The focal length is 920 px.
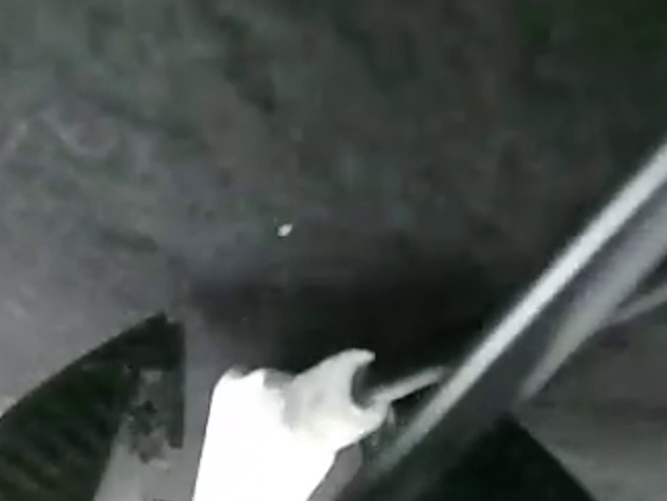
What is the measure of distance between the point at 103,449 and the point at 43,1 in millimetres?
52

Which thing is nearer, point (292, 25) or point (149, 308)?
point (292, 25)

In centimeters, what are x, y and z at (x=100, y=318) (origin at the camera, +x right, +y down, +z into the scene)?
(-3.4, 1.0, 13.5)

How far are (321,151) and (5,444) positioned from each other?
0.051m

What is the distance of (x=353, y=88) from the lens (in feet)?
0.236

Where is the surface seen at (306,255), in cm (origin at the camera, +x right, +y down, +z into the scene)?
(-0.3, 0.1, 9.8)

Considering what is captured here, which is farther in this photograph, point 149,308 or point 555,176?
point 149,308

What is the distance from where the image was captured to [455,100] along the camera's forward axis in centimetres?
7.0

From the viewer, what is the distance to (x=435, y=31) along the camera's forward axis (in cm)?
6.4

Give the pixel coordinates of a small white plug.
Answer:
(262, 463)

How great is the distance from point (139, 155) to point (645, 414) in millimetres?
59

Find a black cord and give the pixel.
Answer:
[625,257]

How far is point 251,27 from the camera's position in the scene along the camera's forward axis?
6.9 centimetres

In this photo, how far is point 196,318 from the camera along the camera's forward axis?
12.1cm

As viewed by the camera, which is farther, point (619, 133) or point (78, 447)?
point (78, 447)

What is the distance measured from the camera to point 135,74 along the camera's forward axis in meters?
0.079

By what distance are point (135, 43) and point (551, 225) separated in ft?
0.124

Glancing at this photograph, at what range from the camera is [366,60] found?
0.069 m

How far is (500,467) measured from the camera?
0.103m
